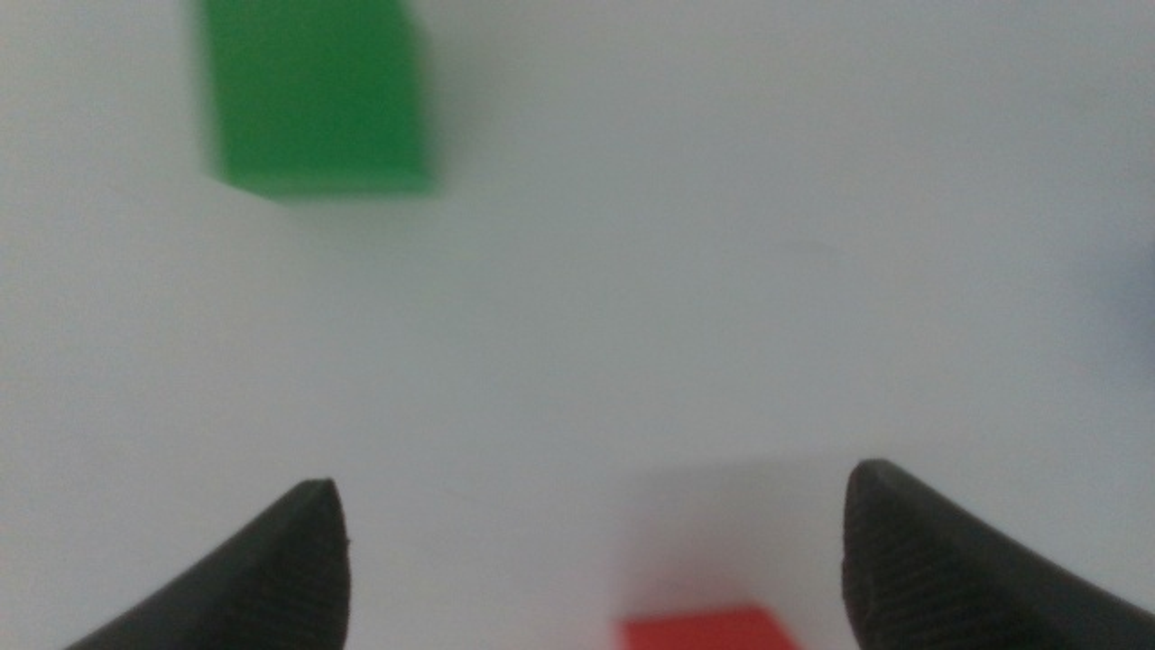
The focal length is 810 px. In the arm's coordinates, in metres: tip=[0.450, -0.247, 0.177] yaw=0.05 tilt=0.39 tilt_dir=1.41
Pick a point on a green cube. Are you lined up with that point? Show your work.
Green cube: pixel (314, 65)
Where the gripper would land: (559, 417)
Error right in the picture ≈ -0.060 m
Error up in the picture ≈ 0.097 m
Picture right, in the arm's axes = (cos(yaw), sin(yaw)) = (cos(0.05), sin(0.05)) = (0.999, 0.050)
Picture up, in the arm's axes = (-sin(yaw), cos(yaw)) = (-0.050, 0.999)
Move = error right × picture right + error up × picture up = -0.060 × (0.999, 0.050) + 0.097 × (-0.050, 0.999) = (-0.065, 0.094) m
New position = tip + move = (0.450, -0.247) + (-0.065, 0.094) = (0.385, -0.153) m
Length of the move = √((-0.065)² + 0.094²) = 0.114 m
Lined up (within 0.02 m)? 0.114 ≥ 0.02, so no
